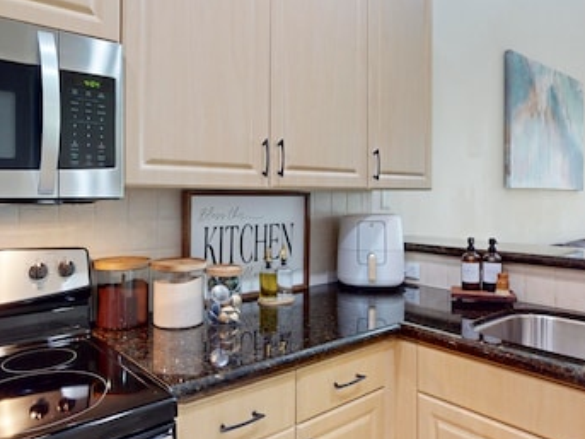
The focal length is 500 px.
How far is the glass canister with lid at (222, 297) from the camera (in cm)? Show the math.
Edges: (224, 264), (224, 323)
Real span ≈ 18.2 cm
Span in the image = 323 - 264 = 59 px
Depth = focal length × real span / span in the image = 500 × 18.2 / 59 = 154.2 cm
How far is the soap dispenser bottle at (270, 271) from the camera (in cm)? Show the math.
Edges: (268, 246), (268, 297)
Real span ≈ 18.5 cm
Span in the image = 297 - 246 = 51 px
Depth = focal length × real span / span in the image = 500 × 18.5 / 51 = 181.4 cm
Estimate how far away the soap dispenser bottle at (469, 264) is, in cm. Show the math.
Edges: (471, 237), (470, 290)
Real span ≈ 19.7 cm
Span in the image = √((471 - 470)² + (290 - 237)²) = 53 px
Depth = focal length × real span / span in the image = 500 × 19.7 / 53 = 185.8 cm
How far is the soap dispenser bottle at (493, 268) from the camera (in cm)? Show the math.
Edges: (491, 238), (491, 292)
Real span ≈ 20.0 cm
Span in the image = 292 - 238 = 54 px
Depth = focal length × real span / span in the image = 500 × 20.0 / 54 = 185.2 cm
